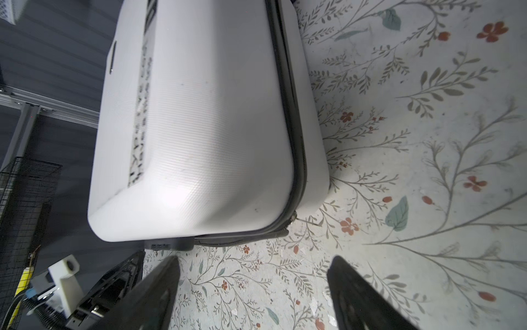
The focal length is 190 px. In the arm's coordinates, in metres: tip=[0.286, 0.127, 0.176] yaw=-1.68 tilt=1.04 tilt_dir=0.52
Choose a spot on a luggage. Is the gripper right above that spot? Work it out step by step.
Luggage: pixel (199, 129)
Going straight down, the gripper lands at: (356, 242)
Gap right in the picture ≈ -0.009 m
Gap up in the picture ≈ 0.066 m
Picture right, in the arm's axes = (cos(yaw), sin(yaw)) = (cos(-1.68), sin(-1.68)) = (-0.109, -0.994)
Picture up, in the arm's axes = (-sin(yaw), cos(yaw)) = (0.994, -0.109)
Move = gap right * picture right + gap up * picture up = -0.009 * (-0.109, -0.994) + 0.066 * (0.994, -0.109) = (0.067, 0.002) m
New position = tip + move = (0.286, 0.127) + (0.067, 0.002) = (0.353, 0.129) m
Distance to move = sqrt(0.067^2 + 0.002^2) = 0.067 m
Lined up (within 0.02 m)? 0.067 >= 0.02, so no
